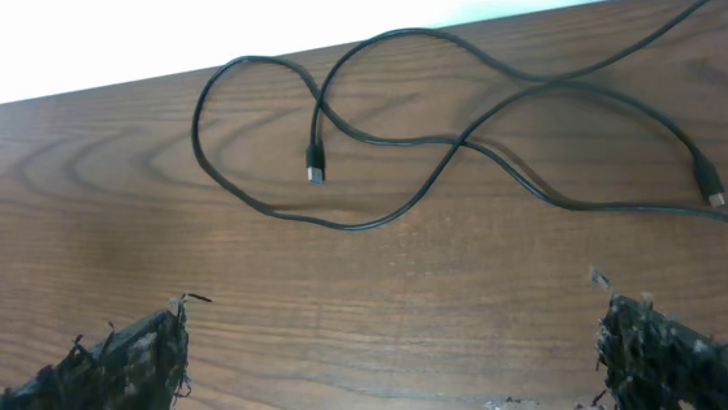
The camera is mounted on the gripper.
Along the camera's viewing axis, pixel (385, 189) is 34.9 centimetres out.
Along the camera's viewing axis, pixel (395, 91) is 37.0 centimetres out.
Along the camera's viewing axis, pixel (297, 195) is 37.6 centimetres out.
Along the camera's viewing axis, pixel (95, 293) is 42.5 centimetres out.
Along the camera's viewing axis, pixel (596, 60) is 31.6 centimetres out.
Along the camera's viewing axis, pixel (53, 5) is 37.8 centimetres out.
